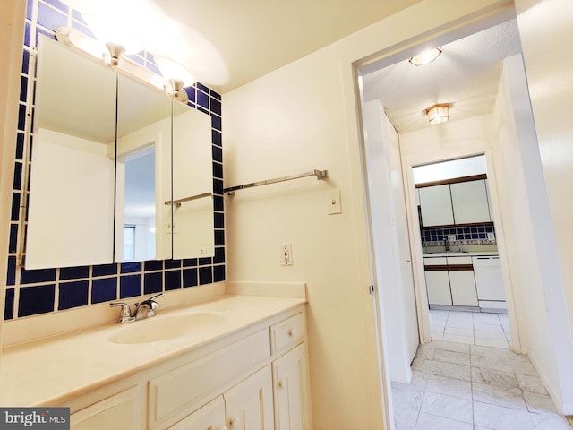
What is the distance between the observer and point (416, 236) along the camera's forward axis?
2867 mm

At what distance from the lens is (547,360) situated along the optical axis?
1.81 meters

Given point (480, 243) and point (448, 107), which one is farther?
point (480, 243)

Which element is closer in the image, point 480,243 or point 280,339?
point 280,339

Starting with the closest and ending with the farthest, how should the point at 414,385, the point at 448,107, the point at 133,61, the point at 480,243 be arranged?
1. the point at 133,61
2. the point at 414,385
3. the point at 448,107
4. the point at 480,243

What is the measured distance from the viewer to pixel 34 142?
1.01 metres

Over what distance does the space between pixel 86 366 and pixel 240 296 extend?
93 centimetres

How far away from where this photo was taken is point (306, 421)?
1313 millimetres

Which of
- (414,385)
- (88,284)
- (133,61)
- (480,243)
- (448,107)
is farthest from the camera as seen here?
(480,243)

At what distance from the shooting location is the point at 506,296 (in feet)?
8.30

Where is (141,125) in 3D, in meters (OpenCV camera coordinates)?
(-0.74, -0.45, 1.37)

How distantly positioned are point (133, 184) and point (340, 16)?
4.21 ft

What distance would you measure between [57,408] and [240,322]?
56 centimetres

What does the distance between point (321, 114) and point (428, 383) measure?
6.78 ft

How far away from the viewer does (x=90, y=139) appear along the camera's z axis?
119 cm

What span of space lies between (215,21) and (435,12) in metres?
1.00

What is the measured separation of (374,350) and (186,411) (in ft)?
2.68

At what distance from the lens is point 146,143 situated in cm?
139

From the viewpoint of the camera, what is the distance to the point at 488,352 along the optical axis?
2.47m

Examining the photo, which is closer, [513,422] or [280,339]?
[280,339]

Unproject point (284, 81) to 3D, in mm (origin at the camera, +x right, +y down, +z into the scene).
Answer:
(-13, -804, 1619)

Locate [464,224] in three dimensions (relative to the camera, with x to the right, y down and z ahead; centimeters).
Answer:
(281, 15, 427)

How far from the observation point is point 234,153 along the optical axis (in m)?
1.78
